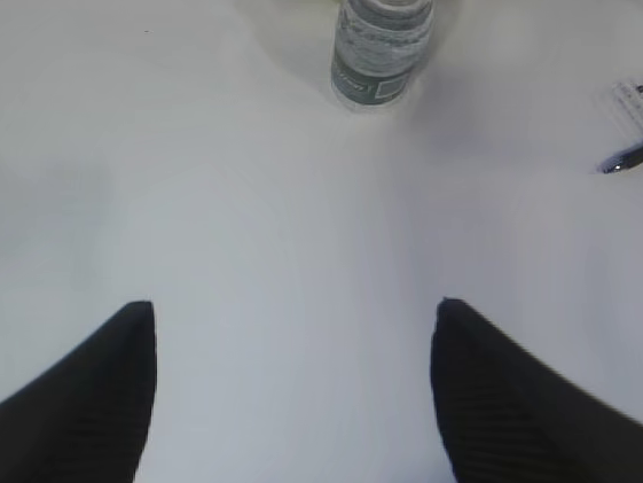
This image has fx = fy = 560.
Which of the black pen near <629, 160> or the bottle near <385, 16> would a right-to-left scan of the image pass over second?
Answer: The bottle
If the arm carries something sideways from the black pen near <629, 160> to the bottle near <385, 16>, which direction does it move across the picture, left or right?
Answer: Left
